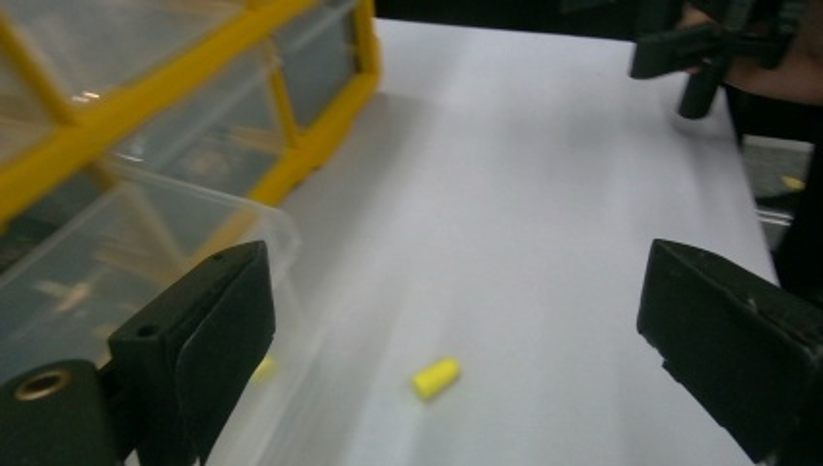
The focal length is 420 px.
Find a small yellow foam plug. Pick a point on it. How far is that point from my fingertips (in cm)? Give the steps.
Where the fingertips would meet: at (450, 257), depth ≈ 11.2 cm
Small yellow foam plug: at (437, 375), depth ≈ 20.4 cm
Ahead = object depth − fingertip depth = 20.4 − 11.2 = 9.2 cm
Right of the fingertips ≈ 0.3 cm
Down from the fingertips ≈ 6.3 cm
Total distance = √(ahead² + right² + down²) = √(9.2² + 0.3² + 6.3²) = 11.2 cm
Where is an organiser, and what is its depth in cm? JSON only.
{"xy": [210, 144], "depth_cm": 23.5}
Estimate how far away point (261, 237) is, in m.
0.139
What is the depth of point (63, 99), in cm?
15.4
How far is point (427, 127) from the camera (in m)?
0.361
